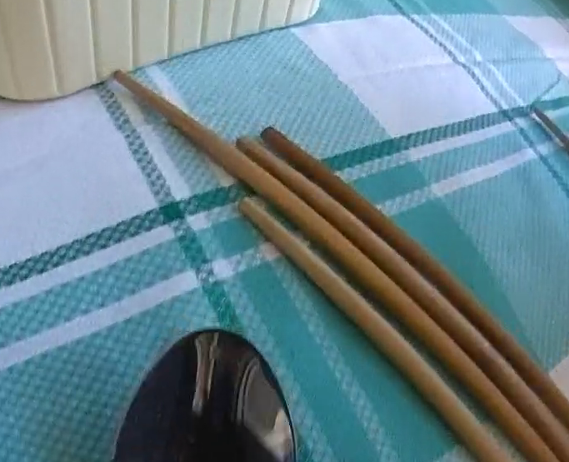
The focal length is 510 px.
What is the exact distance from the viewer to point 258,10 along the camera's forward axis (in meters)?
0.202

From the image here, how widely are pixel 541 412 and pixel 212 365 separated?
0.107 meters

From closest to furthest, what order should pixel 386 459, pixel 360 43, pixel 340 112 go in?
1. pixel 386 459
2. pixel 340 112
3. pixel 360 43

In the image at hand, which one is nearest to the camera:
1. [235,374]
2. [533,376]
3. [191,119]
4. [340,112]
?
[235,374]

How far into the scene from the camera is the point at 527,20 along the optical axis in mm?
319

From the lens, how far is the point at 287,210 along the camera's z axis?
6.19 inches

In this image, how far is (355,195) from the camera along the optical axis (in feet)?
0.548

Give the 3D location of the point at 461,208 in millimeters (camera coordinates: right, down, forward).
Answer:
(66, -10, 184)

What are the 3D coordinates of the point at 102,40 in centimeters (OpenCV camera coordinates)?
(-5.8, -6.8, 16.2)

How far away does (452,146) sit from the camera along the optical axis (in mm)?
204

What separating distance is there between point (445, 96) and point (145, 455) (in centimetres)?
19.8

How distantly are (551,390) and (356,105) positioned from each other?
0.126 meters

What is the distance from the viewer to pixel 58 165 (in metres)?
0.152

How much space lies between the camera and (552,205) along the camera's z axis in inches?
8.03

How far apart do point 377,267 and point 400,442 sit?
0.050m

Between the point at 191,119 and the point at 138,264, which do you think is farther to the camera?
the point at 191,119

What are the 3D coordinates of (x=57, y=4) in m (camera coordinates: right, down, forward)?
(-0.064, -0.074, 0.138)

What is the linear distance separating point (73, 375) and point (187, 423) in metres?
0.039

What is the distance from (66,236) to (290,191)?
6.8 cm

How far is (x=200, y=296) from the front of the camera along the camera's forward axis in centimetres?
13.7

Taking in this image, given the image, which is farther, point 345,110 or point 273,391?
point 345,110

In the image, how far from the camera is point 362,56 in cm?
22.6

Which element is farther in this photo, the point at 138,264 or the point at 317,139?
the point at 317,139
